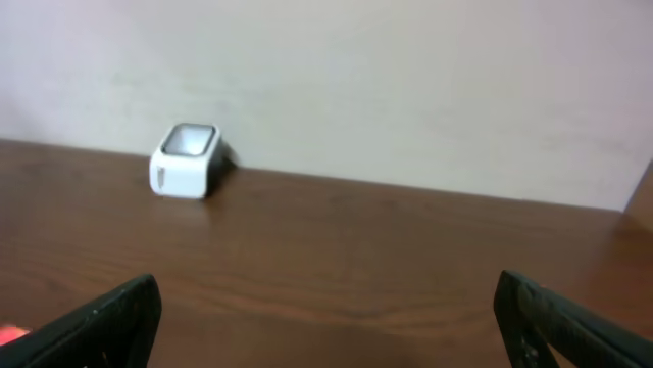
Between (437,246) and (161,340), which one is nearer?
(161,340)

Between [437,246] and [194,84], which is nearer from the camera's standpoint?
[437,246]

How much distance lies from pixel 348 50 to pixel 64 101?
535mm

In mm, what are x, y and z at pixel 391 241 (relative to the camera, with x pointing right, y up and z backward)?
(92, -80, -452)

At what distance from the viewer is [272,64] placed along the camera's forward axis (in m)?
0.551

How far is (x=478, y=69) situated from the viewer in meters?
0.527

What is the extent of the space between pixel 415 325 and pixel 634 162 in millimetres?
531

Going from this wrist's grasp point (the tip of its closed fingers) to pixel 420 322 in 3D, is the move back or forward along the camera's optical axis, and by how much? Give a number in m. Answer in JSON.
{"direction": "forward", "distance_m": 0.236}

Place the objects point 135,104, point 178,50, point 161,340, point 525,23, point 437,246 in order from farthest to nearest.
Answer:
point 135,104 > point 178,50 > point 525,23 > point 437,246 > point 161,340

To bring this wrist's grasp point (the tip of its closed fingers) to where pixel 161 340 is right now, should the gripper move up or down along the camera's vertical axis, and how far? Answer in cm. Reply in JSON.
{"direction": "down", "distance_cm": 10.4}

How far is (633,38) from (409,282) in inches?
19.86

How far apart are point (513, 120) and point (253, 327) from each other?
51.6cm

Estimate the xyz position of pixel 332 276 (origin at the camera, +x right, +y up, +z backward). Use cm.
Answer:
(1.0, -10.7, -38.0)

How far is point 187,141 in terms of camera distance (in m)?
0.524

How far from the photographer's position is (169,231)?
1.412ft

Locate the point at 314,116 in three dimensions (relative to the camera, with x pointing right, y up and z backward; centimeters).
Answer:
(-1.5, 11.6, -57.9)

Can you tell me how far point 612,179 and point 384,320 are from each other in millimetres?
533

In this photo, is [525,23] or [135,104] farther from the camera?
[135,104]

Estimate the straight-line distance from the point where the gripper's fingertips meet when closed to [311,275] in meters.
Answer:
0.293

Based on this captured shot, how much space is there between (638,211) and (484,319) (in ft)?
1.490

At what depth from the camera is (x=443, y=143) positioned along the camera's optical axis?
58.0 centimetres

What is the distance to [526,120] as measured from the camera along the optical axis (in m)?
0.551

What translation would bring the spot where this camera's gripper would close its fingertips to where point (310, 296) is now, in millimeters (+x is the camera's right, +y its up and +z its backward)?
(-13, -86, -255)

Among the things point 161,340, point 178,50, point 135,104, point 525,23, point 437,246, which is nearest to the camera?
point 161,340

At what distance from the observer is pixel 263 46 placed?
540 mm

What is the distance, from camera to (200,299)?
1.099 feet

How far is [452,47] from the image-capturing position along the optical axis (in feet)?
1.700
